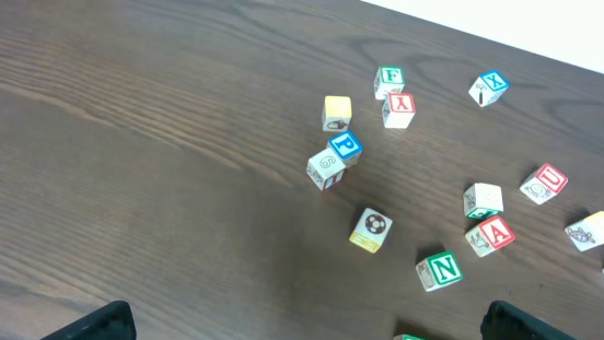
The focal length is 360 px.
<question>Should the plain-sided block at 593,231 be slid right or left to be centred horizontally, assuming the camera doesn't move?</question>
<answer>left</answer>
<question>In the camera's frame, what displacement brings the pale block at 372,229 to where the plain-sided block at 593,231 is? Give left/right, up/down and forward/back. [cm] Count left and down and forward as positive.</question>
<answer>(-24.3, +0.5, +2.3)</answer>
